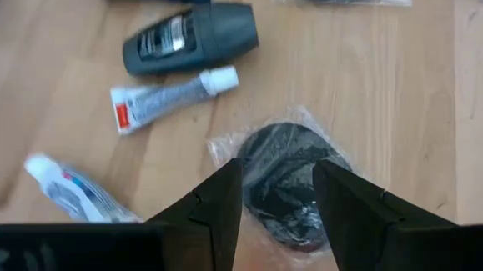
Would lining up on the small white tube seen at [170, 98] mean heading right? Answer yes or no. no
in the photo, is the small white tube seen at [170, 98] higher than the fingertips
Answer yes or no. Yes.
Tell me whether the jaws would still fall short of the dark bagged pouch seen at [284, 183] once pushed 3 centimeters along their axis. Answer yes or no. yes
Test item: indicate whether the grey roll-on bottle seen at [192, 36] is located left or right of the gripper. Going by the photo, left.
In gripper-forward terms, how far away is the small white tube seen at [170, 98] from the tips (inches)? 3.6 inches along the approach axis.
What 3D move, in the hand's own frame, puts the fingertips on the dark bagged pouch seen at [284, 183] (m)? The hand-frame displacement from the fingertips to the dark bagged pouch seen at [284, 183] is 0.013 meters to the right, 0.049 meters down and 0.066 meters forward.
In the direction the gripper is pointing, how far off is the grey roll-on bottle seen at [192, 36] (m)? Approximately 0.104 meters.
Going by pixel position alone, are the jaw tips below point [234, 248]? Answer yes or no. No.
